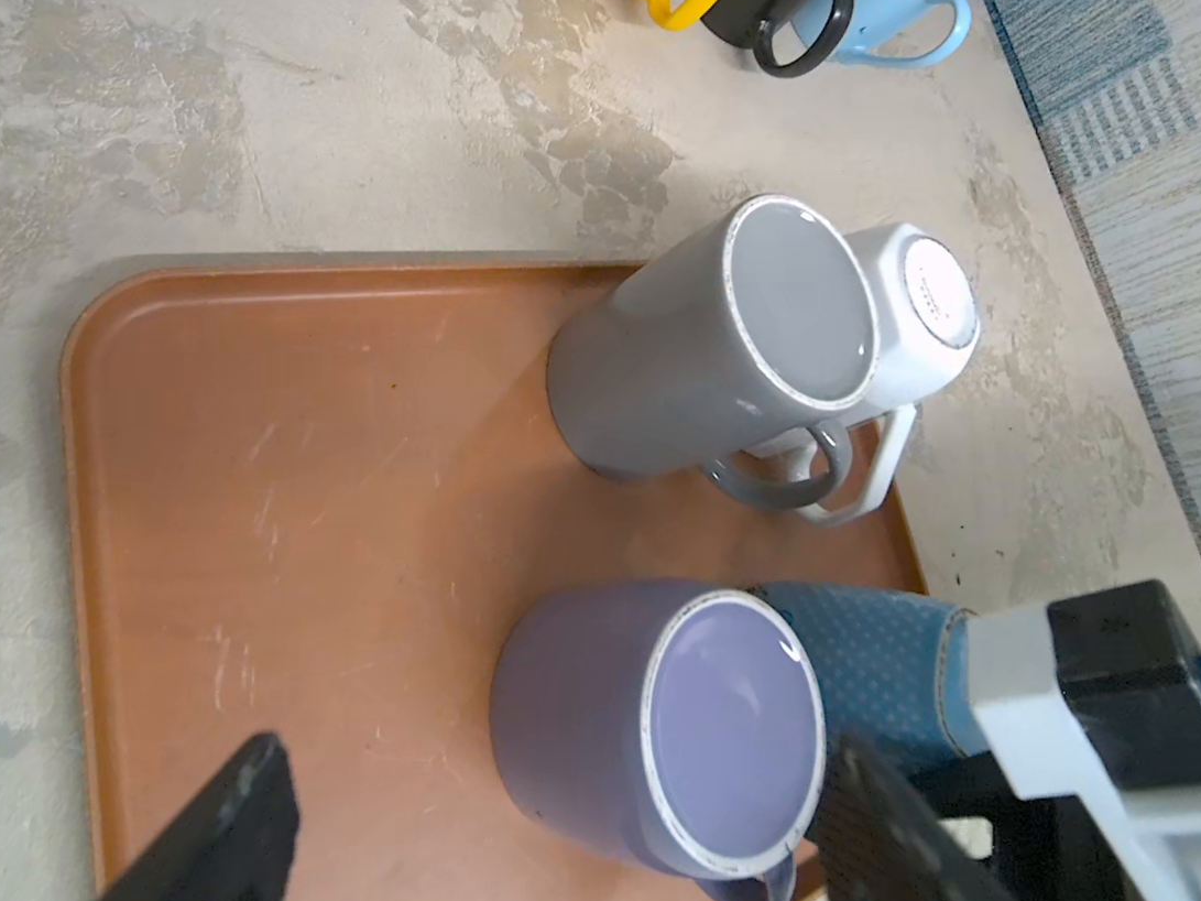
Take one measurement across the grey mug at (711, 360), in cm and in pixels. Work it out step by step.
True span ~ 9.7 cm
Edges: (690, 466), (745, 201)
Span in the image = sqrt((745 - 690)**2 + (466 - 201)**2) = 271 px
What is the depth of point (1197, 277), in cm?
62.3
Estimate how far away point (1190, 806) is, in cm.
16.0
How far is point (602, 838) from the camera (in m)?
0.229
